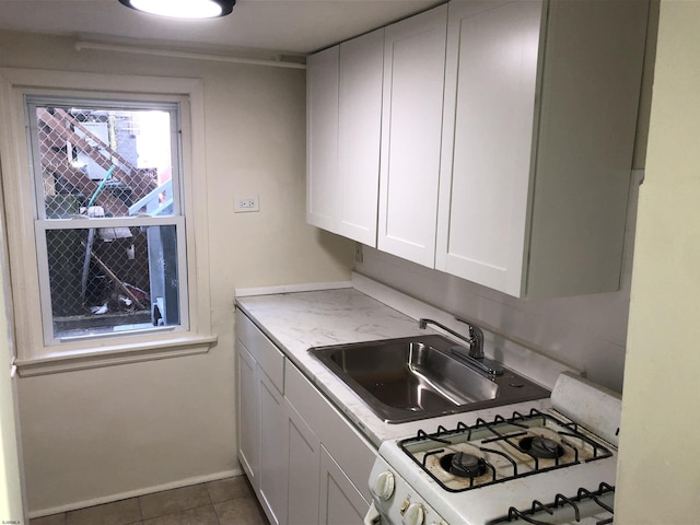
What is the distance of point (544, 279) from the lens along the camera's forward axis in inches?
59.9

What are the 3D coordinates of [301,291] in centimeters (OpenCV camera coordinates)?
(-27, 16, 310)

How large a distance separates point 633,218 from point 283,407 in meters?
1.46

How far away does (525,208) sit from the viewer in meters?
1.47

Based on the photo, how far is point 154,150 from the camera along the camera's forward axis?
276 centimetres

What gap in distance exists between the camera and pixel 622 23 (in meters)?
1.50

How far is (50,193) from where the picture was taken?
2.62 m

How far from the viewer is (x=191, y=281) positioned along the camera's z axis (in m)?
2.90

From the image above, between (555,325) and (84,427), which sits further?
(84,427)

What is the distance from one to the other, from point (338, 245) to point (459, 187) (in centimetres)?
152

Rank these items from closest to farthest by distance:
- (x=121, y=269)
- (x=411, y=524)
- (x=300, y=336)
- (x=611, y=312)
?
(x=411, y=524) → (x=611, y=312) → (x=300, y=336) → (x=121, y=269)

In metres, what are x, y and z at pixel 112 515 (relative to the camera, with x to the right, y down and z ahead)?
(-1.15, 1.22, 2.74)

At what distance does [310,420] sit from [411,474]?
0.74 m

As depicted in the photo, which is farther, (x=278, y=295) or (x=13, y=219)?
(x=278, y=295)

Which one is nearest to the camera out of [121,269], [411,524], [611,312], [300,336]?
[411,524]

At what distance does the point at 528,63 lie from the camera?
1.42 meters

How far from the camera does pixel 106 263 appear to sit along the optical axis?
9.07 ft

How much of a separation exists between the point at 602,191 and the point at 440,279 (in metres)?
0.98

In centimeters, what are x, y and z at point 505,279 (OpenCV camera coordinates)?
(42, 5, 155)

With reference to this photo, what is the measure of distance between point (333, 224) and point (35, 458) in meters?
1.78

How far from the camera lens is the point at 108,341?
9.09 ft

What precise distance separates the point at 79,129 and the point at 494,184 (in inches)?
78.8
